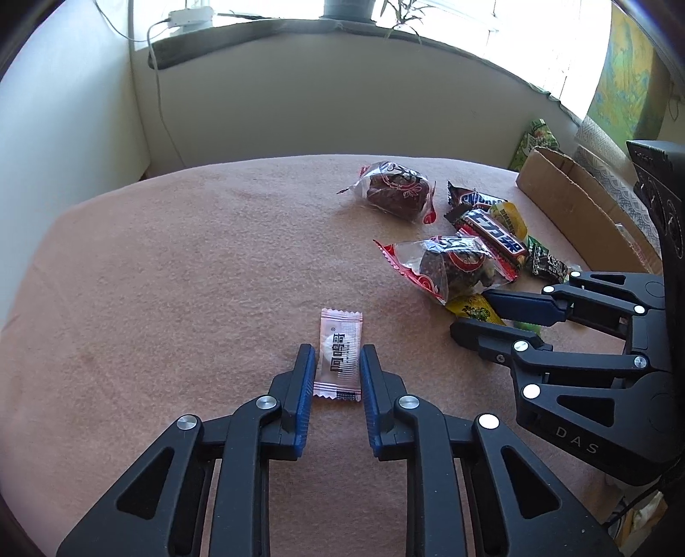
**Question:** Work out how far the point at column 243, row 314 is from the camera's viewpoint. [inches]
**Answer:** 5.3 inches

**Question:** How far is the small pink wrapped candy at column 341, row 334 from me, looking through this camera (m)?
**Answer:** 0.129 meters

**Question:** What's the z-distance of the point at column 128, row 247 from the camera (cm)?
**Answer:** 15.5 centimeters

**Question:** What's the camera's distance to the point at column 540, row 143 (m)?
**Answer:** 0.595 meters

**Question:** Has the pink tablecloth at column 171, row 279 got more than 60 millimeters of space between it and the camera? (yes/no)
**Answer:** Yes

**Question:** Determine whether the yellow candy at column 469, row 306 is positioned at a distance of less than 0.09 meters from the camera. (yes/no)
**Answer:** No

